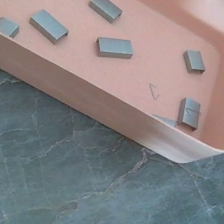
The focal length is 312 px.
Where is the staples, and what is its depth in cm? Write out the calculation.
Pixel: (115, 47)
Edges: (98, 46), (132, 49)
Size in pixels = sqrt((132 - 98)**2 + (49 - 46)**2) = 34 px
Actual size ~ 2.5 cm
Depth = focal length * actual size / size in pixels = 312 * 2.5 / 34 = 22.9 cm
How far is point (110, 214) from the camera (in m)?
0.172
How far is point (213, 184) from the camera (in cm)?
20.2
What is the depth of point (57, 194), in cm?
16.8
